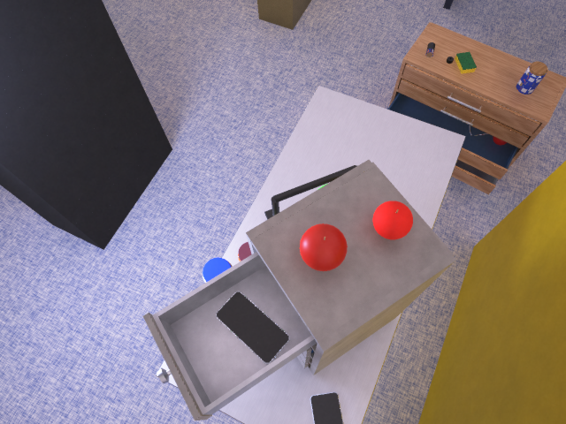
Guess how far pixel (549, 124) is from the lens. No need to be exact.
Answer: 2380 mm
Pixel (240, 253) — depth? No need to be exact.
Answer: 1156 mm
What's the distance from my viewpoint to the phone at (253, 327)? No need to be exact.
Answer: 826 mm
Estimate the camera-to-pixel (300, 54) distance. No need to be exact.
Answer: 2652 mm
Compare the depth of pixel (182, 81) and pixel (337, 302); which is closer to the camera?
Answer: pixel (337, 302)
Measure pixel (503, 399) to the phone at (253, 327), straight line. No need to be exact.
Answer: 739 mm
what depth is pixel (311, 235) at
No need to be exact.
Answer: 708 mm
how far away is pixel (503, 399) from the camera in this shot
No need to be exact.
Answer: 1111 mm
